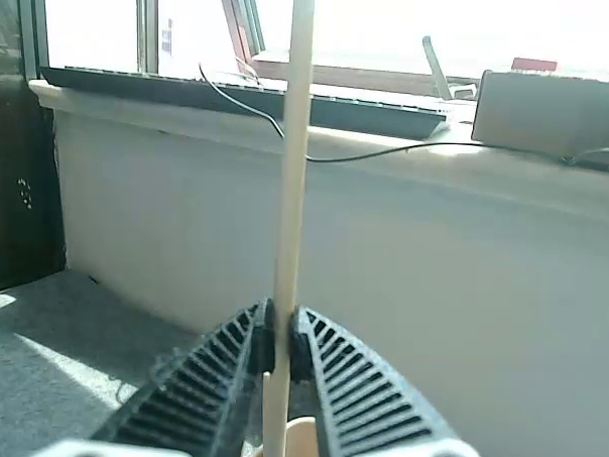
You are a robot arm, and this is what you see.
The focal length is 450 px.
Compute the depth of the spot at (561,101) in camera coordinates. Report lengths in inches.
About 11.2 in.
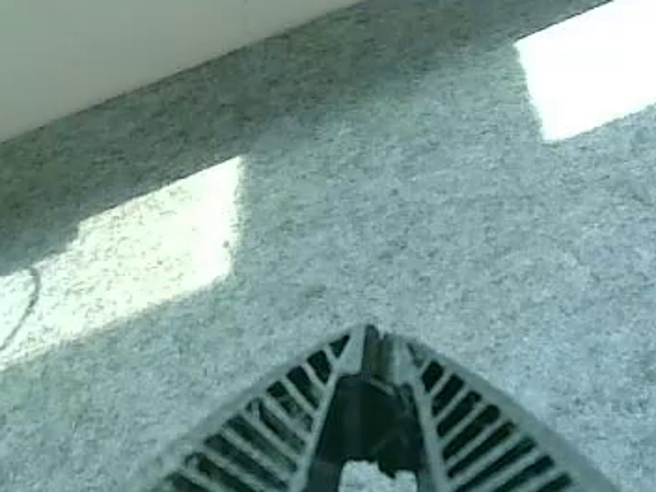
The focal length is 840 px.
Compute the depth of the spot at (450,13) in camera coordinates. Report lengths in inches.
About 17.1 in.
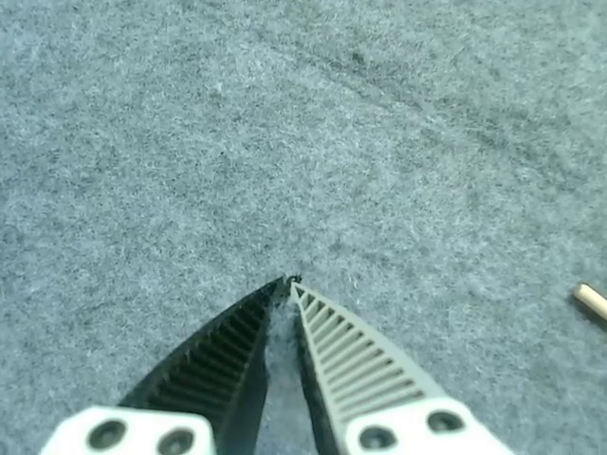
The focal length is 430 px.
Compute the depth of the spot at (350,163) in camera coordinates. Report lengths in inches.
About 6.7 in.
